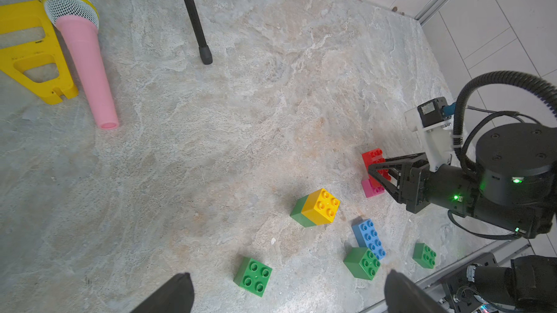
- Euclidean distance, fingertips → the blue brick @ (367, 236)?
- About 285 mm.
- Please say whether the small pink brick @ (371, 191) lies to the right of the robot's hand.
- Yes.
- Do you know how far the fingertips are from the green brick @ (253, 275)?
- About 171 mm.
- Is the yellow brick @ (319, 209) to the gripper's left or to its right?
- Right.
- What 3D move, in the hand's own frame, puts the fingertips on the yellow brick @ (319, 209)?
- Right by 39 mm, down by 80 mm, forward by 147 mm.
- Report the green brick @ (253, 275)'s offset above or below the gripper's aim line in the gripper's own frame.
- Down by 132 mm.
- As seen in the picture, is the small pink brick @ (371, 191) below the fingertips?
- No.
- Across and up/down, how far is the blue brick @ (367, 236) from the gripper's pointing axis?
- Right by 129 mm, down by 168 mm.
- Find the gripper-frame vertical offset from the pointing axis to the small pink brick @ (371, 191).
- Down by 134 mm.
